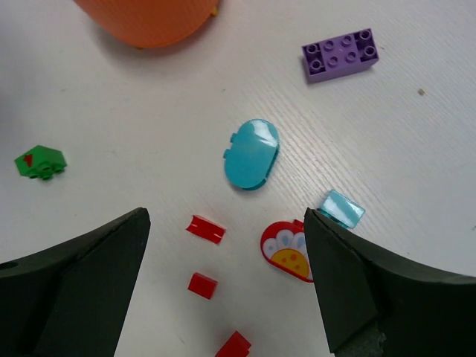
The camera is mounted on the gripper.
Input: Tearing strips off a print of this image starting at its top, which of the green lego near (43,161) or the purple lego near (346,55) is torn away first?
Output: the purple lego
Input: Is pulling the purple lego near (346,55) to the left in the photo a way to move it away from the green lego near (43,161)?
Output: no
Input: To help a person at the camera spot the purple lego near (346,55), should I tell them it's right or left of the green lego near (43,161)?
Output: right
